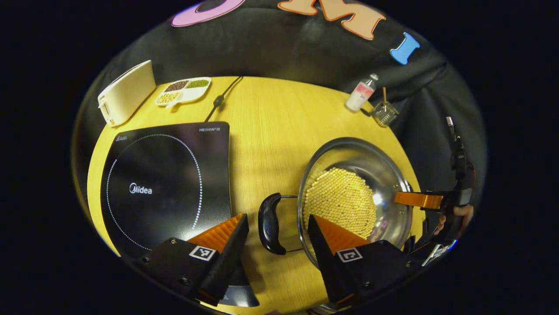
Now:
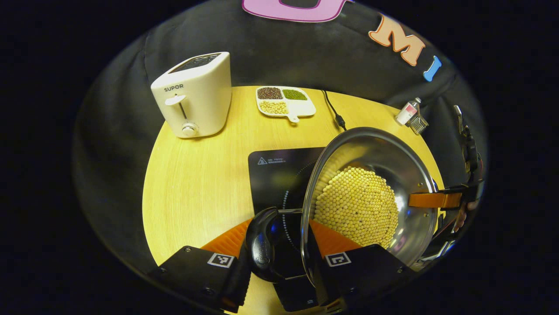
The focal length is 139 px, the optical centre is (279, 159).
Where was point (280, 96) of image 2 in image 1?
[182, 87]
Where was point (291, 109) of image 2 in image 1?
[179, 97]
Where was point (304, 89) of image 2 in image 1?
[216, 77]
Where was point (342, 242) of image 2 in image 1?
on the gripper
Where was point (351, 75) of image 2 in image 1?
[272, 55]
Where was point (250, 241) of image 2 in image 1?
on the gripper
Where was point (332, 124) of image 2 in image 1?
[212, 107]
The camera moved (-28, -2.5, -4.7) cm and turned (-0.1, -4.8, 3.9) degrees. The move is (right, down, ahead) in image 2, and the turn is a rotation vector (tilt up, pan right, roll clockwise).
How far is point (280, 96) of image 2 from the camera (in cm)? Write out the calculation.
Same point in image 1: (182, 87)
Lens distortion: too large to triangulate
Depth by eye ≈ 35.3 cm
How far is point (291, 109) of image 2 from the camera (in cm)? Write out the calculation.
Same point in image 1: (179, 97)
Lens distortion: too large to triangulate
Depth by eye ≈ 32.8 cm
